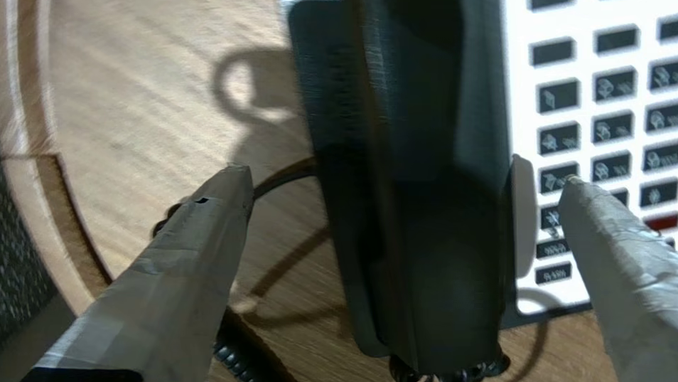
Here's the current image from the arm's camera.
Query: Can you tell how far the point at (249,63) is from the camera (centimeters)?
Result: It's 19.5 cm away.
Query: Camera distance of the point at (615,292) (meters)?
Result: 0.092 m or so.
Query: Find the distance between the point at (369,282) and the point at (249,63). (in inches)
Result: Close to 4.0 in.
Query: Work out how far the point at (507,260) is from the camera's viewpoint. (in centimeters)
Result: Depth: 17.4 cm.
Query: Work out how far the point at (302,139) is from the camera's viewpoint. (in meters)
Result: Around 0.204 m.
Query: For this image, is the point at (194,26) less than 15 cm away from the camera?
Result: No.
